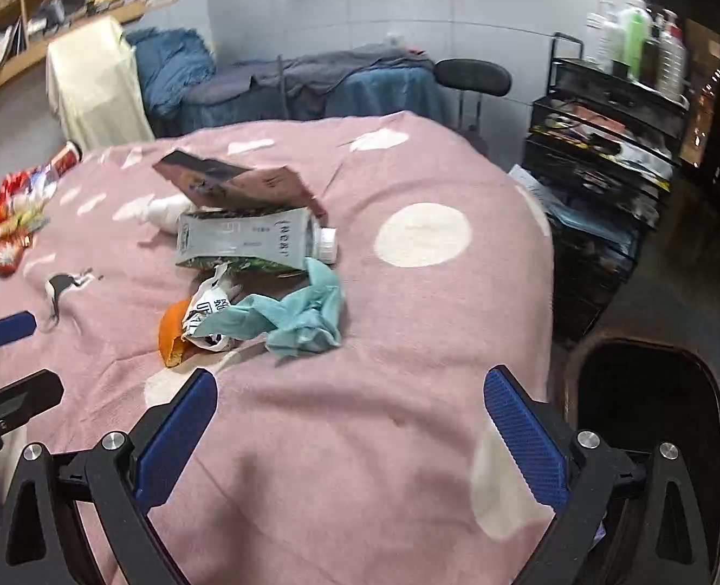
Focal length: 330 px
(1) Which is the more distant of the spot at x=456, y=115 and the spot at x=436, y=192?
Solution: The spot at x=456, y=115.
(2) How far from the spot at x=271, y=444 is the spot at x=493, y=268? A rough figure will do. Say it as you would aloud.
Solution: Seventeen centimetres.
(3) Camera-to-spot at x=493, y=268 range? A rough figure will do. Say it as you would aloud.
Solution: Twenty-one centimetres.
(4) distance from camera to the spot at x=530, y=56? A rough figure will do. Say it as you would aloud.
Solution: Eighty-six centimetres.
(5) Which sits closer to the camera, the spot at x=229, y=16 or the spot at x=399, y=316, in this frame?
Solution: The spot at x=399, y=316.
(6) What depth would a depth sensor at the camera report for the spot at x=271, y=444? A rough figure will do. Say it as you would aloud.
Solution: Thirteen centimetres.
